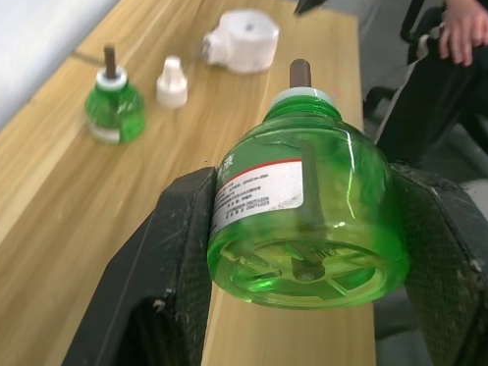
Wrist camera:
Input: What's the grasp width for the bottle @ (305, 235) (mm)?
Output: 39 mm
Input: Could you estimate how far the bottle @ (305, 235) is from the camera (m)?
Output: 0.069 m
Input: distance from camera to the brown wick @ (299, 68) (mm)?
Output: 121 mm
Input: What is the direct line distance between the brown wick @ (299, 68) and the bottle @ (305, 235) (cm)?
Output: 6.6 cm
